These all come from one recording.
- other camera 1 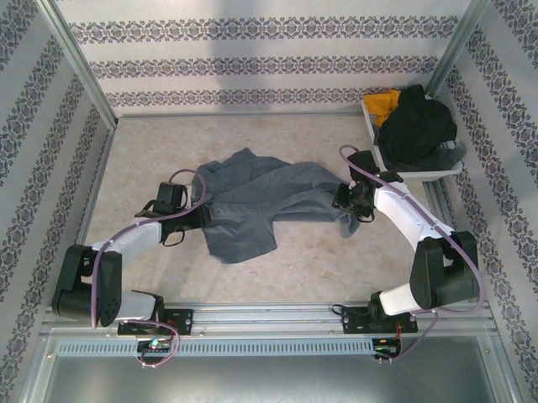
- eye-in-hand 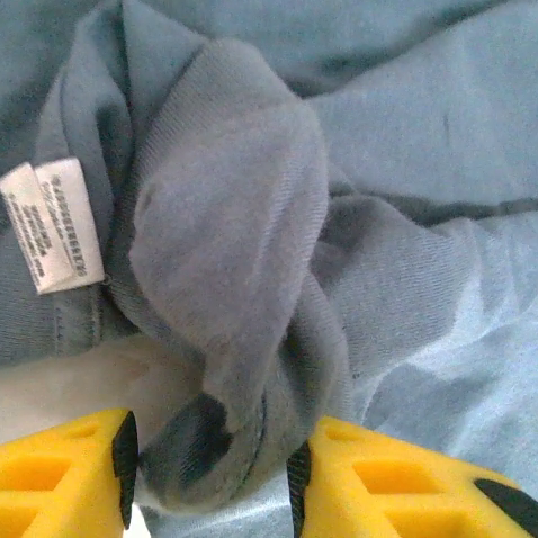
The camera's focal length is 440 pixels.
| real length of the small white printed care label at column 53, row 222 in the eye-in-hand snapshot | 2.7 centimeters |
